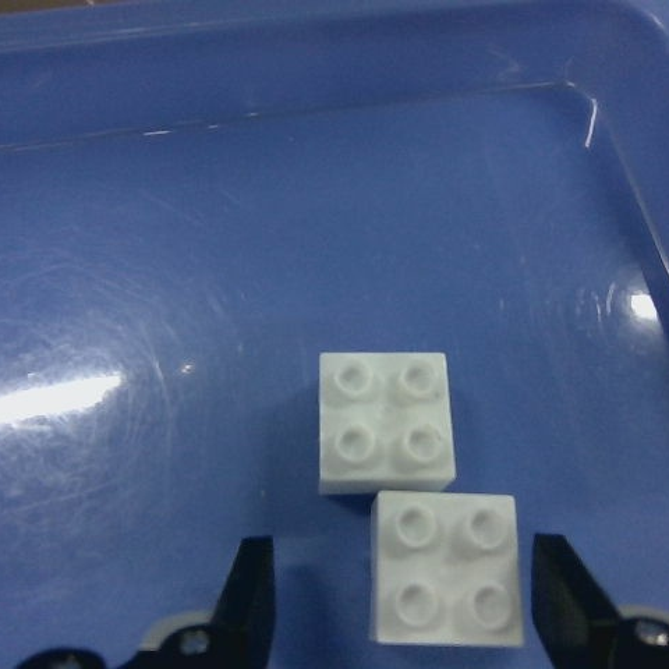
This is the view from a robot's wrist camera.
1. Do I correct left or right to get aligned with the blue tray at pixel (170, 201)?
left
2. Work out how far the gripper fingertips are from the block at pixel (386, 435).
approximately 0.034 meters
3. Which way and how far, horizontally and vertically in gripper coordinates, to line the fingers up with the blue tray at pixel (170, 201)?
left: 0.069 meters and up: 0.094 meters
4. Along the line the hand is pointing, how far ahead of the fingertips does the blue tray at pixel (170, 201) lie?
approximately 0.053 meters
